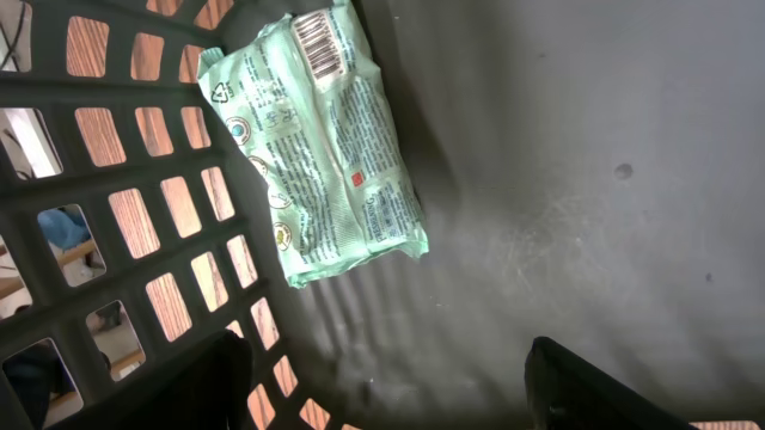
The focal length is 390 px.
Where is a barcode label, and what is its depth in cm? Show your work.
Location: (312, 29)
Edges: (303, 54), (336, 40)
Size in the image = √((336 - 303)² + (54 - 40)²) = 36 px
Actual size ≈ 1.5 cm
Depth = focal length · actual size / size in the image = 390 · 1.5 / 36 = 16.2 cm
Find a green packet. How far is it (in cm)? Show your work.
Location: (293, 93)
Edges: (262, 174), (392, 119)
Size in the image = √((392 - 262)² + (174 - 119)²) = 141 px
Actual size ≈ 6.1 cm
Depth = focal length · actual size / size in the image = 390 · 6.1 / 141 = 16.9 cm
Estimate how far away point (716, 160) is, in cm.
15.8
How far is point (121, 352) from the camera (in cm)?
13.6
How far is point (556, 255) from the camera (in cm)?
18.3
